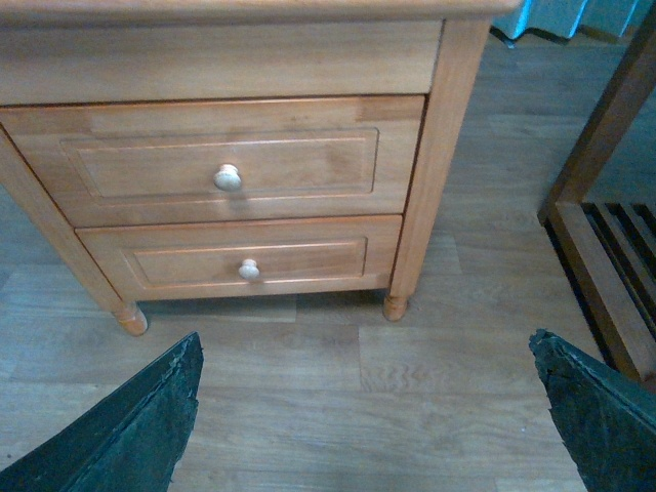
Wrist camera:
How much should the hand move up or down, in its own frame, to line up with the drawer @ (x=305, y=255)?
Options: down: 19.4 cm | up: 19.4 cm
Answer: down: 19.4 cm
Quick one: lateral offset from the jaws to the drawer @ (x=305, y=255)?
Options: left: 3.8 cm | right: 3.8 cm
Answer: left: 3.8 cm
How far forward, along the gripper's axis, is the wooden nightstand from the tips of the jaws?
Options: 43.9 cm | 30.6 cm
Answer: 30.6 cm
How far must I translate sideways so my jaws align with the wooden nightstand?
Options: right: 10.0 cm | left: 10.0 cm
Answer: left: 10.0 cm
